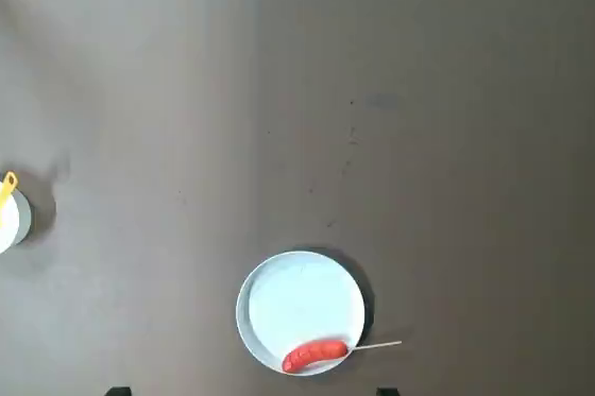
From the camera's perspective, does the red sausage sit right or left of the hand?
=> right
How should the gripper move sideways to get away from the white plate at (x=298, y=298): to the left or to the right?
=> left
